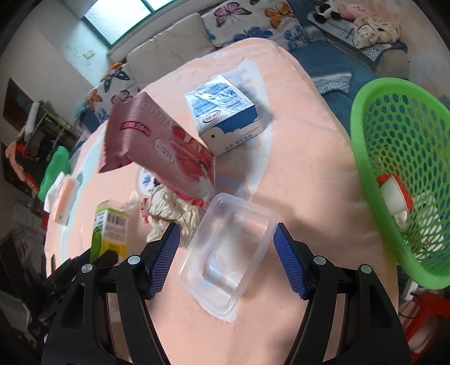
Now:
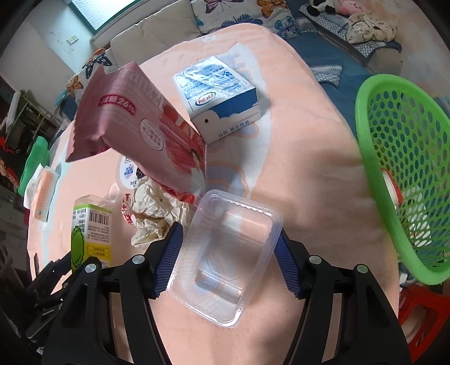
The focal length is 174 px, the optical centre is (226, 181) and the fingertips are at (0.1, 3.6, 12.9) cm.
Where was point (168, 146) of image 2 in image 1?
[178, 159]
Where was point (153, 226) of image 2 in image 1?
[165, 226]
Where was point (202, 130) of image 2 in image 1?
[210, 144]
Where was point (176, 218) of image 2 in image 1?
[186, 221]
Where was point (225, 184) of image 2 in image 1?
[232, 190]
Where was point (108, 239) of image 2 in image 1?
[124, 239]
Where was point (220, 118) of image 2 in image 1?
[225, 133]
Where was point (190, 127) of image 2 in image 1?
[198, 142]
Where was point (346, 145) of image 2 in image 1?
[340, 152]
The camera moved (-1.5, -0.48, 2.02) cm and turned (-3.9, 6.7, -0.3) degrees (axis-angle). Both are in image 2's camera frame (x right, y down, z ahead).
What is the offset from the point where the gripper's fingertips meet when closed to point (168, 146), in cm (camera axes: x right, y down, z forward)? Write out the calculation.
In image 1: (178, 159)
Lens distortion: small
Corrected for the turn = (178, 159) rotated by (3.9, -6.7, 0.3) degrees = (155, 145)
Parallax in x = 155 − 168 = -13 px
Pixels from centre = 155 − 226 = -71 px
Depth = (focal length × move right − pixels from centre × move ahead) ÷ parallax = (174 × (-1.5) − (-71) × 2.02) ÷ (-13) = (-261 − (-143.42)) ÷ (-13) = -117.58 ÷ (-13) = 9.0 cm
Right of the camera ≈ -3.2 cm
Down from the camera ≈ -1.9 cm
Offset = (right, down, depth) − fingertips = (-3.2, -1.9, 9.0) − (0.1, 3.6, 12.9) = (-3.3, -5.5, -3.9) cm
Between the fingers? no
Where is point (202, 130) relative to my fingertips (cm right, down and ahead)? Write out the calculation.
In image 1: (210, 144)
Lens distortion: small
Corrected for the turn = (210, 144) rotated by (3.9, -6.7, 0.3) degrees = (189, 130)
Parallax in x = 189 − 202 = -13 px
Pixels from centre = 189 − 226 = -37 px
Depth = (focal length × move right − pixels from centre × move ahead) ÷ parallax = (174 × (-1.5) − (-37) × 2.02) ÷ (-13) = (-261 − (-74.74)) ÷ (-13) = -186.26 ÷ (-13) = 14.3 cm
Right of the camera ≈ -2.0 cm
Down from the camera ≈ -4.4 cm
Offset = (right, down, depth) − fingertips = (-2.0, -4.4, 14.3) − (0.1, 3.6, 12.9) = (-2.1, -8.0, 1.4) cm
Between the fingers? no
